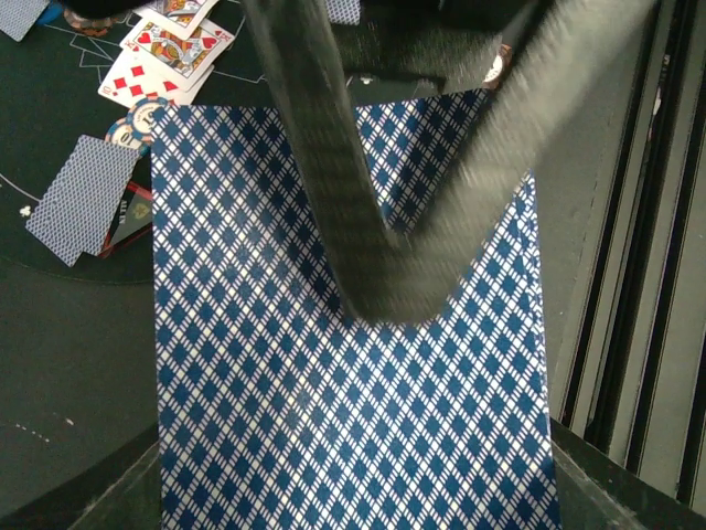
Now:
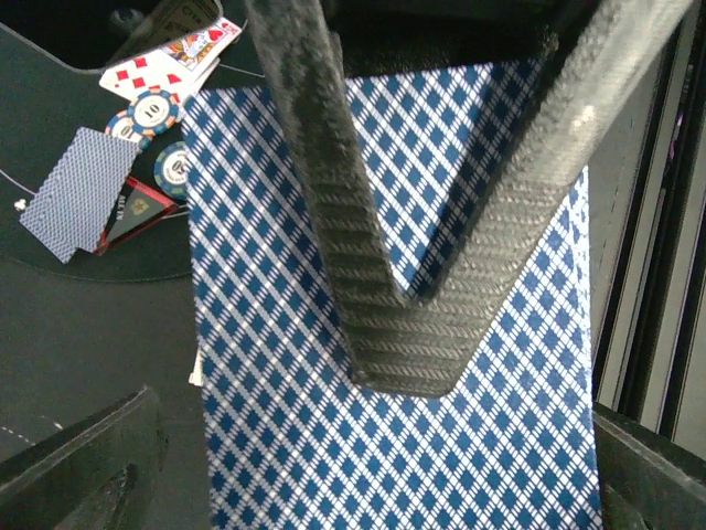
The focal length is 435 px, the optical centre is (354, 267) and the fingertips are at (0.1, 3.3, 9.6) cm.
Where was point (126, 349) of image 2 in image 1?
[133, 347]
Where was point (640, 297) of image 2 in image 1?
[619, 285]
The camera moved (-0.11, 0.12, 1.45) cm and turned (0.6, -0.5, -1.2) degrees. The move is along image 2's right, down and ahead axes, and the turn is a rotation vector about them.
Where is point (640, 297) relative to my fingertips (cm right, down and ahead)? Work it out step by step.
In image 1: (619, 285)
Lens distortion: small
Without the rotation = (619, 285) rotated by (-0.6, 0.5, 1.2) degrees = (624, 295)
Shift in x = 624 - 640 = -16 px
Pixels from centre = 624 - 354 = 270 px
Depth = (focal length × move right - pixels from centre × move ahead) / shift = (435 × (-0.11) - 270 × 1.45) / (-16) = (-47.85 - 391.5) / (-16) = -439.35 / (-16) = 27.5 cm
Right of the camera ≈ 18.3 cm
Down from the camera ≈ 1.9 cm
Offset = (right, down, depth) - fingertips = (18.3, 1.9, 27.5) - (0.1, 3.3, 9.6) = (18.2, -1.4, 17.9) cm
Would the fingertips close on that exact spot? no
